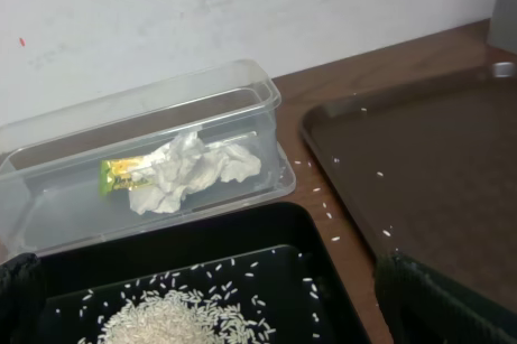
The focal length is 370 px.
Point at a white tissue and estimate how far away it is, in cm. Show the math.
Position in the image: (184, 166)
Endpoints: (129, 194), (238, 145)
Apparent span = √((238 − 129)² + (194 − 145)²) = 120 px
Physical span ≈ 11.9 cm
Depth = focal length × physical span / apparent span = 370 × 11.9 / 120 = 36.7 cm
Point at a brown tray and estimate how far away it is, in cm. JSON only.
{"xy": [458, 132], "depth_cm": 37.9}
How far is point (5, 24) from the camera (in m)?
0.532
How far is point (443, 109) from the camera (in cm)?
42.4
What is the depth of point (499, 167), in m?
0.324
